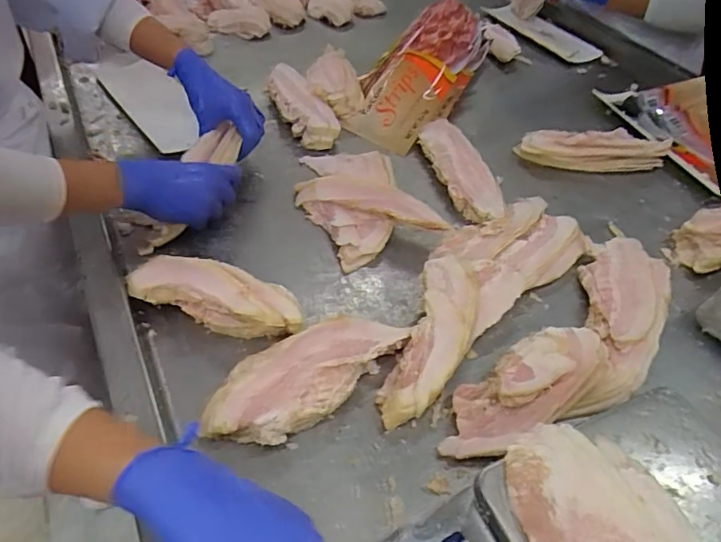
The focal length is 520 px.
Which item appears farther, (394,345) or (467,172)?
(467,172)

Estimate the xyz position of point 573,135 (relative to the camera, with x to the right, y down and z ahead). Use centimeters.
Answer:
(34.2, -21.6, 82.9)

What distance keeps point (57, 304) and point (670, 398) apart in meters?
0.69

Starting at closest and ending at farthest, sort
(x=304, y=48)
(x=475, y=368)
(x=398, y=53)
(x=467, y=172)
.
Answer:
(x=475, y=368)
(x=467, y=172)
(x=398, y=53)
(x=304, y=48)

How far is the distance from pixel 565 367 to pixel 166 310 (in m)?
0.40

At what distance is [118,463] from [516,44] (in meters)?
1.09

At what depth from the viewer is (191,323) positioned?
0.54m

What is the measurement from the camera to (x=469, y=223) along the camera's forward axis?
2.272 feet

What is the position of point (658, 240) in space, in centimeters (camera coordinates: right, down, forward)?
(40.7, -4.2, 70.7)

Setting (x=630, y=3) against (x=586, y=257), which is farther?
(x=630, y=3)

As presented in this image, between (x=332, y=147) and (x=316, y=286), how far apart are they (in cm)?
27.3

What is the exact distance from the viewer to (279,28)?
1.11m

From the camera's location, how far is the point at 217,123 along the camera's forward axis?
67.6 cm

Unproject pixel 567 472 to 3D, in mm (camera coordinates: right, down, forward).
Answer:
(133, 130, 334)

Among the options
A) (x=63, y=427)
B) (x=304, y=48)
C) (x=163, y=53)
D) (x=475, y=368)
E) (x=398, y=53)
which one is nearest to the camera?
(x=63, y=427)

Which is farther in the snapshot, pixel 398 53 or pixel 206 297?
pixel 398 53

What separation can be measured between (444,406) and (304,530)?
0.743ft

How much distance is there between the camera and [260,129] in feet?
2.34

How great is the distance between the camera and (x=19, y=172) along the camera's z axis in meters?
0.45

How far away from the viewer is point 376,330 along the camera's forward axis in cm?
52.7

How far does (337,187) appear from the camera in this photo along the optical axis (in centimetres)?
68.1

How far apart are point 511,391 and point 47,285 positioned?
571mm

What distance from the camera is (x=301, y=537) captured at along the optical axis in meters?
0.30
